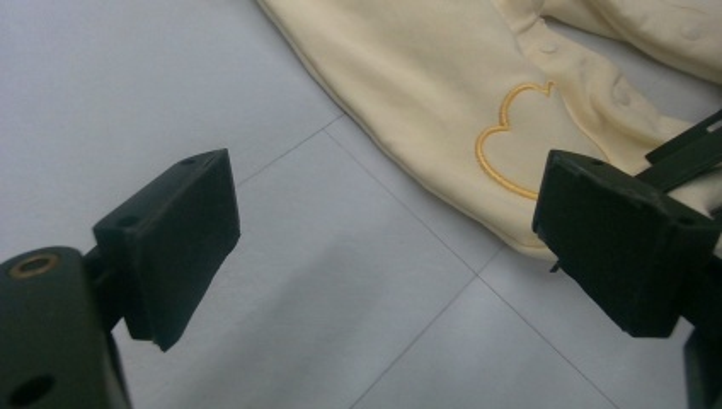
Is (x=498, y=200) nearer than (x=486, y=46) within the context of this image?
Yes

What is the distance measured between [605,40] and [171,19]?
0.246 metres

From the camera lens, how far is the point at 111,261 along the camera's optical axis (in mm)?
65

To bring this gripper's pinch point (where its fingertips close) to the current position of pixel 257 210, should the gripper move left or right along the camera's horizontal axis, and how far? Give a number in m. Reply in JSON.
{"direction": "left", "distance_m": 0.047}

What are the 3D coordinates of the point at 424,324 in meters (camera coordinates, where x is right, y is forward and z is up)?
(0.023, 0.135, -0.044)

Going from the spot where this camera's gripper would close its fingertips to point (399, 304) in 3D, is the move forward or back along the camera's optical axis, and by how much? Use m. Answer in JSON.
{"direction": "forward", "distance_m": 0.030}

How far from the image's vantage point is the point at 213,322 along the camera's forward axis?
13.1 centimetres

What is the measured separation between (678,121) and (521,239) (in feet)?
0.331

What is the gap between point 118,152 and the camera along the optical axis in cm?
16.0

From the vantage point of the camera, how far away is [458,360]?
13.0 centimetres

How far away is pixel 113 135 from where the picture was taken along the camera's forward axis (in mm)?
164

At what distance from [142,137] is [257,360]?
0.365 ft

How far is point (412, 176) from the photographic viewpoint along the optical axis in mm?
163

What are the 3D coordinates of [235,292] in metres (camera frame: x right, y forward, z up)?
(-0.046, 0.136, -0.032)

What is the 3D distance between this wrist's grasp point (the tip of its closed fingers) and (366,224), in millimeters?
46

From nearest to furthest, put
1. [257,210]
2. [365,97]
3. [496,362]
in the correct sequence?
1. [496,362]
2. [257,210]
3. [365,97]

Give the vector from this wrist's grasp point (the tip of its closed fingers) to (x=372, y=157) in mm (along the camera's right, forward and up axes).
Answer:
(0, 60, 17)

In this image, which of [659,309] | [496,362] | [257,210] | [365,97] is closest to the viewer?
[659,309]

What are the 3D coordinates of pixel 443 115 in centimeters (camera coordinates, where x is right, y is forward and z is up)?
(3.7, 16.5, 4.0)

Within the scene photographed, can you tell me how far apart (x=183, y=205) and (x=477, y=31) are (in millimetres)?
152

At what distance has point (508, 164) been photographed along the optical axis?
0.151m

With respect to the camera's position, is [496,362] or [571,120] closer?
[496,362]

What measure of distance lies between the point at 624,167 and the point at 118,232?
0.179 metres

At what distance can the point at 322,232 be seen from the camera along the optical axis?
0.149 meters

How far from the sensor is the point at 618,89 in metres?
0.172

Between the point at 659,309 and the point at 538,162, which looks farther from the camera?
the point at 538,162

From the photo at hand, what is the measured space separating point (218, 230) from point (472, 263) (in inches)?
3.90
